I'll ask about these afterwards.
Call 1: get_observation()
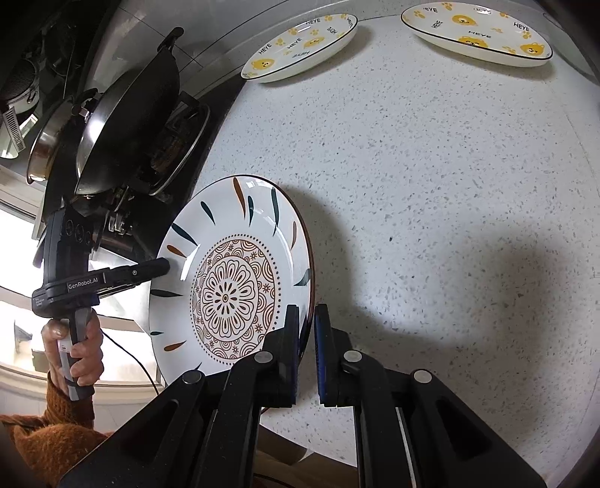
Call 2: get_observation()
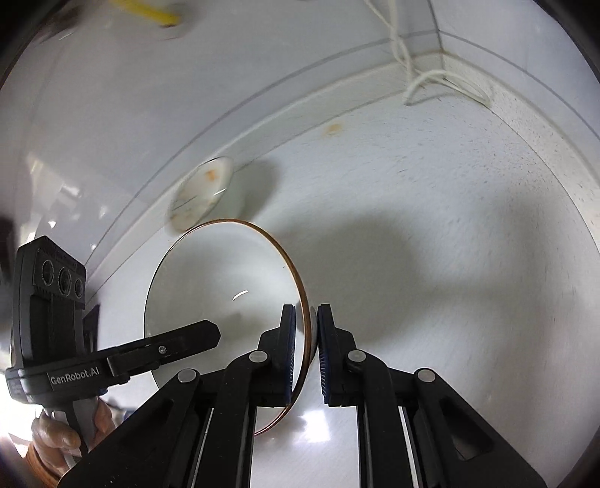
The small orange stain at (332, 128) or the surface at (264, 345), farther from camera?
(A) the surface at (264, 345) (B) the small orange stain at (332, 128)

(B)

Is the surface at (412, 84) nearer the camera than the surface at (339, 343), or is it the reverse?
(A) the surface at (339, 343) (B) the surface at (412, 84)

(A)

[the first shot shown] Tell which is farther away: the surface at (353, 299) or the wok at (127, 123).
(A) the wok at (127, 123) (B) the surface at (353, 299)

(A)

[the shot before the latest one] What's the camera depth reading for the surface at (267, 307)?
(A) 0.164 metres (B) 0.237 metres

(A)

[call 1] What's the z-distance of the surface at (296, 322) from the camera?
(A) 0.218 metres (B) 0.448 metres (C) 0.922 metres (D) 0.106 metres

(D)

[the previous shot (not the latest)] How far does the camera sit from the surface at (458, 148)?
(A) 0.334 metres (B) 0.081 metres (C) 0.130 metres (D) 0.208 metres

(C)

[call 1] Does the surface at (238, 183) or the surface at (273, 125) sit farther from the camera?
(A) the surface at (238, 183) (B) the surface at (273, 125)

(B)

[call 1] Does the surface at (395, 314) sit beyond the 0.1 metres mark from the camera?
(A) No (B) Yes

(B)

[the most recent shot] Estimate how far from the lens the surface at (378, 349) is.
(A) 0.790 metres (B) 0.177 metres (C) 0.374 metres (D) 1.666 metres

(B)

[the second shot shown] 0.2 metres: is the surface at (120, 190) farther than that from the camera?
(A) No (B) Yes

(B)

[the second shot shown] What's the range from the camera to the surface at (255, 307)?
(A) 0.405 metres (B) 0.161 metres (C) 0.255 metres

(B)

